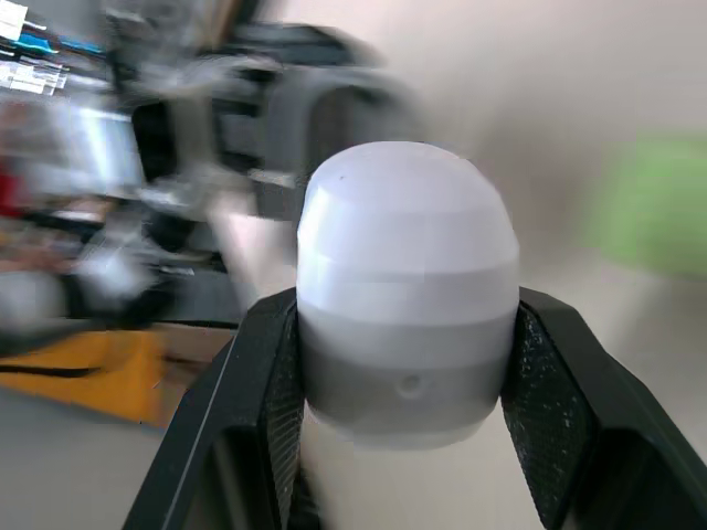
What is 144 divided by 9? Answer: 16
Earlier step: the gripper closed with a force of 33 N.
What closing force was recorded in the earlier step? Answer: 33 N
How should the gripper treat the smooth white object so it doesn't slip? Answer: Keep a steady, even grip on both sides and move it slowly.
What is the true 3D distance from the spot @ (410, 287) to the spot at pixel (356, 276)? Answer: 0.9 cm
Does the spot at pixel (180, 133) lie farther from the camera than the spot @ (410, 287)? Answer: yes
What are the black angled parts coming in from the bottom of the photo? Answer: The gripper's fingers
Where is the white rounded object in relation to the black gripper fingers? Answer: It is held between the two black fingers.
